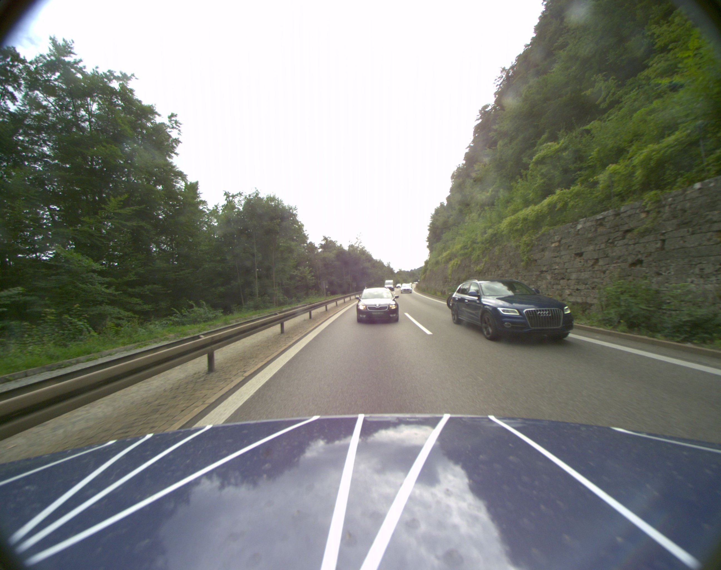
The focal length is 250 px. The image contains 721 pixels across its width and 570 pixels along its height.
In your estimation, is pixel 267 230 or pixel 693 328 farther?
pixel 267 230

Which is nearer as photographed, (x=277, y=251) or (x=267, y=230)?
(x=267, y=230)

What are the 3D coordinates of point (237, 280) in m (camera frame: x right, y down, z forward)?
(-12.96, -0.78, 26.46)

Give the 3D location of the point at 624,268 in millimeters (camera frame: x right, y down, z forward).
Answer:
(7965, -566, 7672)

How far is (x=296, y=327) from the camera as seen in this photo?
11026 millimetres

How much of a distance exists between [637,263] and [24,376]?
1762 cm

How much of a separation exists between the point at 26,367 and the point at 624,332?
1677 cm

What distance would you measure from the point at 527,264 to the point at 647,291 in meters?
6.29

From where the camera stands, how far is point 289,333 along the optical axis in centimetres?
966

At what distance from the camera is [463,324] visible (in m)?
8.56

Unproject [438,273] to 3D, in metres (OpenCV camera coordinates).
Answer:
(10.73, -1.96, 35.46)

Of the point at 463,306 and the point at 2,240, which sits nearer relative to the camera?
the point at 463,306

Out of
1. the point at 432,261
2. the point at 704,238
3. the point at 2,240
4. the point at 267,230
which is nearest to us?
the point at 704,238

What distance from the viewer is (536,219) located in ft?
42.8

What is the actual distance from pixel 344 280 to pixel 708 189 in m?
52.4

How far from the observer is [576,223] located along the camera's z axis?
414 inches

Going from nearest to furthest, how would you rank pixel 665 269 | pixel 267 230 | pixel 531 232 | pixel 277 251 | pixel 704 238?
pixel 704 238 < pixel 665 269 < pixel 531 232 < pixel 267 230 < pixel 277 251

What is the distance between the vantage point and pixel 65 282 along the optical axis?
14.5 metres

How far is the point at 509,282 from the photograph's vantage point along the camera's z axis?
46.4ft

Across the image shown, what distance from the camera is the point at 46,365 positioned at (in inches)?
306

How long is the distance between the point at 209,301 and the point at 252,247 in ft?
24.5

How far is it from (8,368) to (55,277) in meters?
12.1

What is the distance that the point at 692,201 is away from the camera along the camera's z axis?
6310mm
